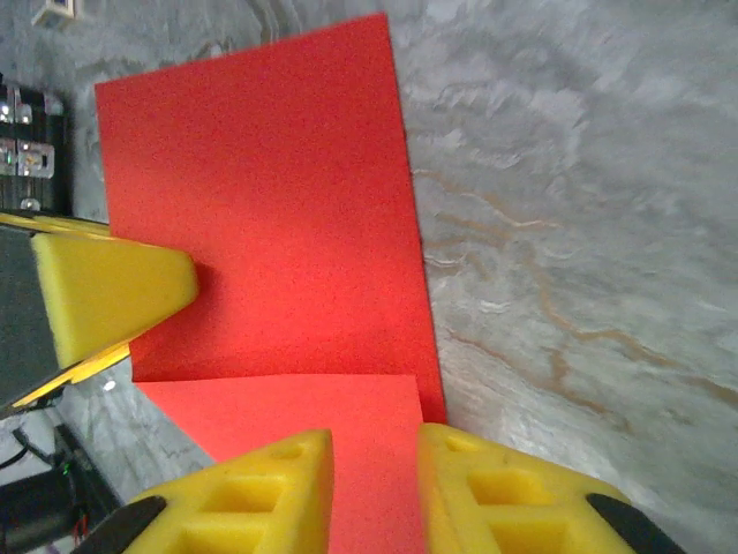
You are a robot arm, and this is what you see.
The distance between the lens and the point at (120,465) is 0.356 m.
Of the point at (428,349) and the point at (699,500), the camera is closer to the point at (699,500).
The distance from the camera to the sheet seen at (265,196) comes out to 0.138 m.
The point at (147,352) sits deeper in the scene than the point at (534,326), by 0.038 m.
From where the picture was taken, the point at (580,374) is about 0.100 m away.
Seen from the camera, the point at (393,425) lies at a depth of 0.129 m.
